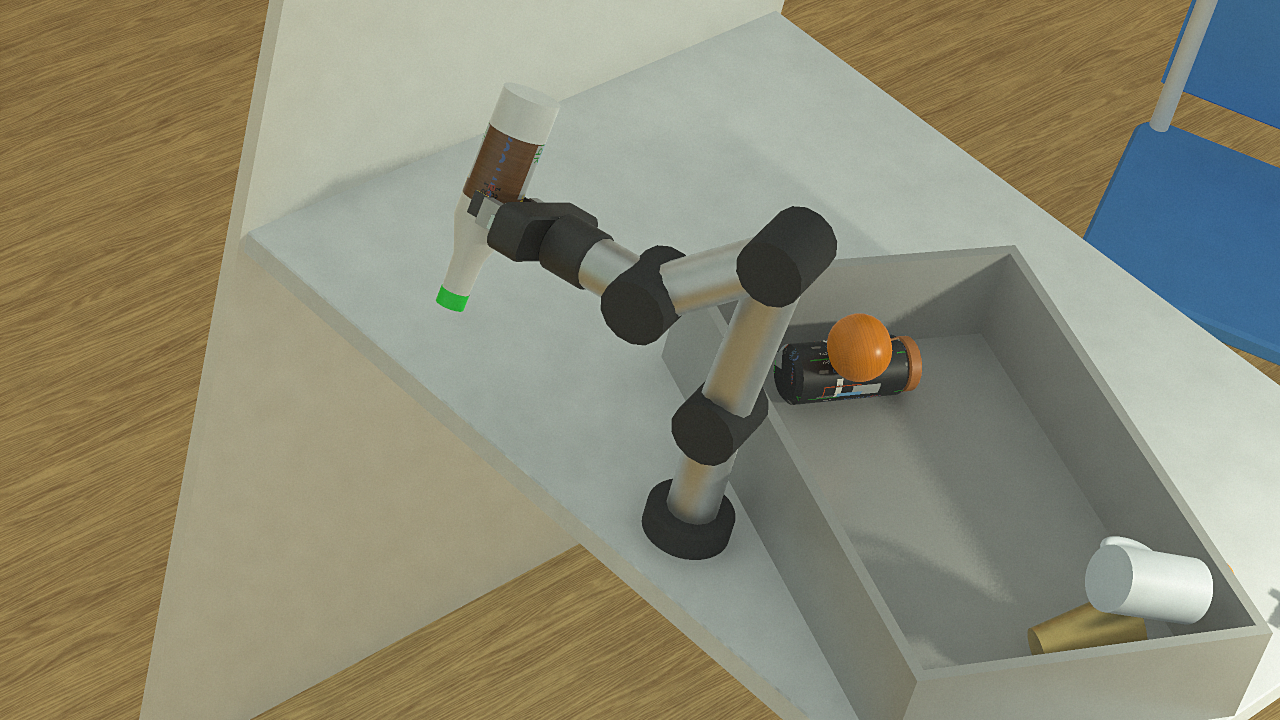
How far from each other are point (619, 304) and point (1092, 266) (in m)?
0.896

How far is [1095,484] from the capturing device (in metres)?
3.766

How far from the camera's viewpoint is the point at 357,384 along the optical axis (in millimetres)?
4182

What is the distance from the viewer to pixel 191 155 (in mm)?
5321

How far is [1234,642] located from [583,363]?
75.8 cm

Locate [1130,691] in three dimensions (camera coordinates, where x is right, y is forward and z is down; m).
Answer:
(0.482, 3.485, 0.325)

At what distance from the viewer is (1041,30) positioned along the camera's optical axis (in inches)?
239.59

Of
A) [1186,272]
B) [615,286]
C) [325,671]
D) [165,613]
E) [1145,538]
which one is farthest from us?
[1186,272]

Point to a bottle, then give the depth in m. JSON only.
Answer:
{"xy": [497, 180], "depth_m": 3.488}

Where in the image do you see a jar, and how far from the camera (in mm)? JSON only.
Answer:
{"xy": [823, 383], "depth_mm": 3766}

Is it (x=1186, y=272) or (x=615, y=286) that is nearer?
(x=615, y=286)

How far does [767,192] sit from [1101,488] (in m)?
0.576

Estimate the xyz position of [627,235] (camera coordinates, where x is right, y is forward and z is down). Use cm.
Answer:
(-1.4, 396.5, -13.9)

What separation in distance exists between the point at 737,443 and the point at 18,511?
150.5 centimetres

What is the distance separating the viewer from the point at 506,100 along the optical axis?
3.475m

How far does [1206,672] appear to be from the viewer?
11.518 feet

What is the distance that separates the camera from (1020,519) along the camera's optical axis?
373.7 centimetres

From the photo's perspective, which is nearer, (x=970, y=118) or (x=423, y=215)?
(x=423, y=215)

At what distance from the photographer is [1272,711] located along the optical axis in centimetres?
490.4
